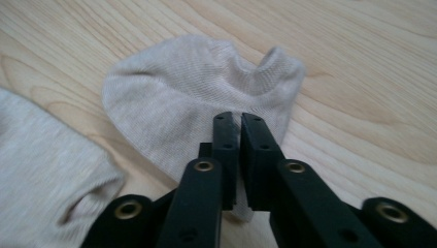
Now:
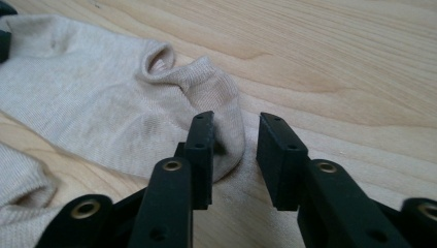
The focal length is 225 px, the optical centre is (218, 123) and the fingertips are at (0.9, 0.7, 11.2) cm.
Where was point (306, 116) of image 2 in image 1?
[364, 144]
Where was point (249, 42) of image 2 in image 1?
[311, 60]
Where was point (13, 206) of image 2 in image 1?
[92, 195]
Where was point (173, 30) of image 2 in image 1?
[237, 32]
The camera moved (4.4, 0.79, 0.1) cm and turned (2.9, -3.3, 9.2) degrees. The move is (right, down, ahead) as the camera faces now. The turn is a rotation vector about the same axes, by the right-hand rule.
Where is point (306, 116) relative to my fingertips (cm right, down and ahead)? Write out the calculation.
Same point in image 1: (364, 144)
Lens distortion: small
Corrected for the turn = (364, 144) rotated by (-2.9, 3.3, -9.2) degrees = (386, 131)
Shift in x = 386 − 306 = 80 px
Pixels from centre = 386 − 218 = 168 px
Depth = (focal length × move right − pixels from centre × move ahead) ÷ shift = (225 × 4.4 − 168 × 0.1) ÷ 80 = (990 − 16.8) ÷ 80 = 973.2 ÷ 80 = 12.2 cm
Right of the camera = (x − centre x) × depth ÷ focal length = (306 − 218) × 12.2 ÷ 225 = 4.8 cm
Down from the camera = (y − centre y) × depth ÷ focal length = (116 − 123) × 12.2 ÷ 225 = -0.4 cm
From the fingertips = (right, down, depth) − fingertips = (4.8, -0.4, 12.2) − (0.9, 0.7, 11.2) = (3.9, -1.1, 1.0) cm
Would the fingertips close on that exact spot? maybe
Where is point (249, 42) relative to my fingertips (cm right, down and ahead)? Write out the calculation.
Same point in image 1: (311, 60)
Lens distortion: small
Corrected for the turn = (311, 60) rotated by (-2.9, 3.3, -9.2) degrees = (314, 56)
Shift in x = 314 − 249 = 65 px
Pixels from centre = 314 − 218 = 96 px
Depth = (focal length × move right − pixels from centre × move ahead) ÷ shift = (225 × 4.4 − 96 × 0.1) ÷ 65 = (990 − 9.6) ÷ 65 = 980.4 ÷ 65 = 15.1 cm
Right of the camera = (x − centre x) × depth ÷ focal length = (249 − 218) × 15.1 ÷ 225 = 2.1 cm
Down from the camera = (y − centre y) × depth ÷ focal length = (42 − 123) × 15.1 ÷ 225 = -5.4 cm
From the fingertips = (right, down, depth) − fingertips = (2.1, -5.4, 15.1) − (0.9, 0.7, 11.2) = (1.2, -6.1, 3.9) cm
Would the fingertips close on that exact spot? no
